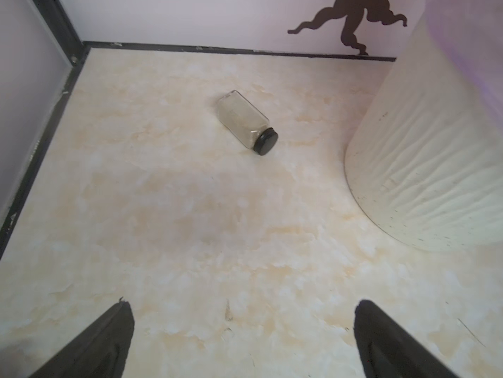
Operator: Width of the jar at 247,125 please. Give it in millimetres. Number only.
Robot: 52
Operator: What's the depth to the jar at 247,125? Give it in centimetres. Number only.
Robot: 36.0
